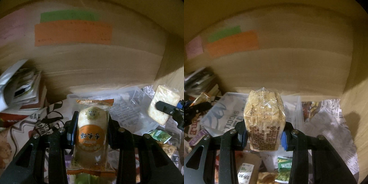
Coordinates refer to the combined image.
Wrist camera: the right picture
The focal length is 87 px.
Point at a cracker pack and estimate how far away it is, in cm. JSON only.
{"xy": [264, 120], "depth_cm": 7.5}
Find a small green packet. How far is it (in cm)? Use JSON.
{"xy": [285, 165], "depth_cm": 13.0}
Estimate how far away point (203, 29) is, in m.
0.20
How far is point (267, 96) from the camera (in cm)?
10.1
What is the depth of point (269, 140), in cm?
8.8
